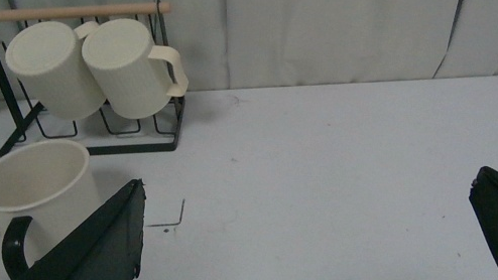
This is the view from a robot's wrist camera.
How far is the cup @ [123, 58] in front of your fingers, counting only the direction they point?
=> 30.5 cm
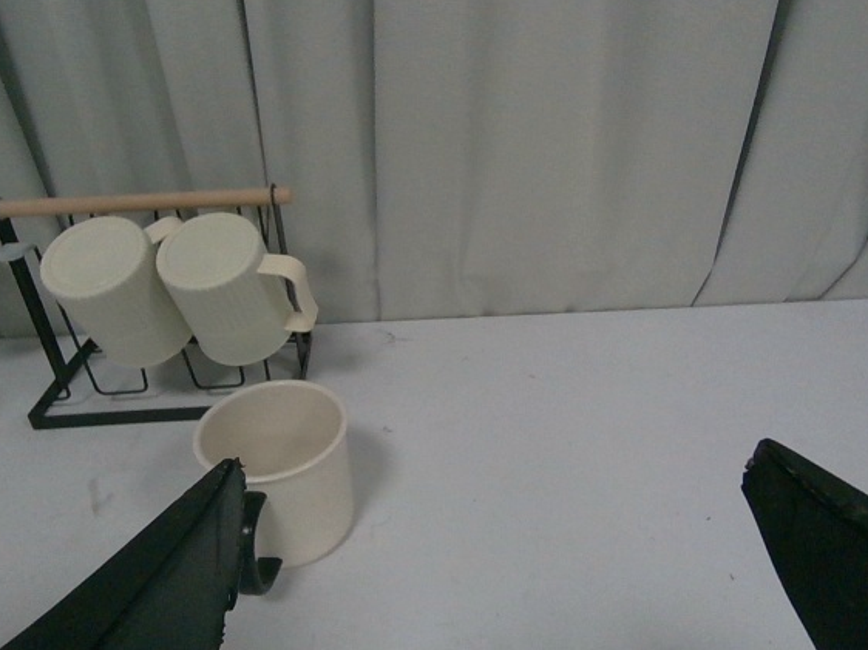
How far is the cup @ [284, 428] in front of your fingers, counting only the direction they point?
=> 26.4 cm
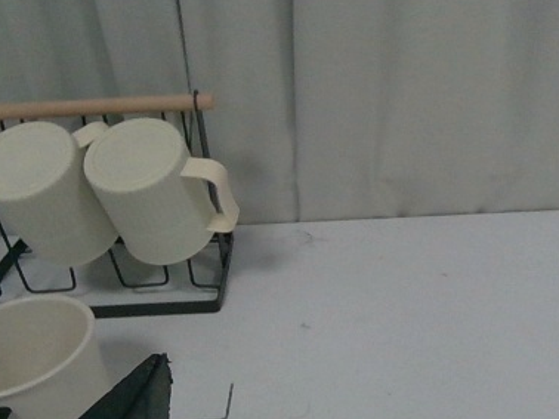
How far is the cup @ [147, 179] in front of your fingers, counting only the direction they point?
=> 30.3 cm
